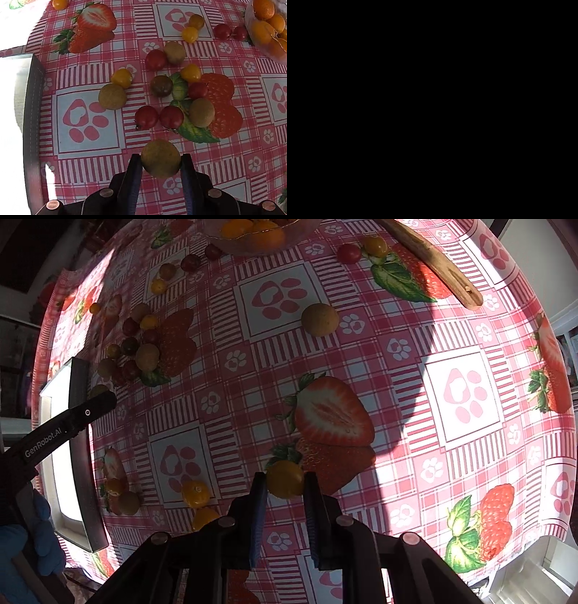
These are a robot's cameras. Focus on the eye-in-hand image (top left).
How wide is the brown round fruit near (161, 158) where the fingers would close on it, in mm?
25 millimeters
